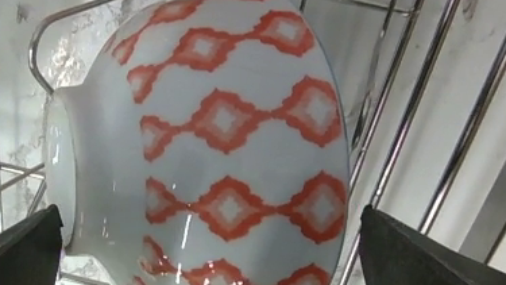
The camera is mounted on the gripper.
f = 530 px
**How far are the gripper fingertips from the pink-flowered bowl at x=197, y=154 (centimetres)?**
Around 3.0 cm, I'd say.

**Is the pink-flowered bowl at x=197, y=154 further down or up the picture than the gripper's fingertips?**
The pink-flowered bowl at x=197, y=154 is further up in the picture.

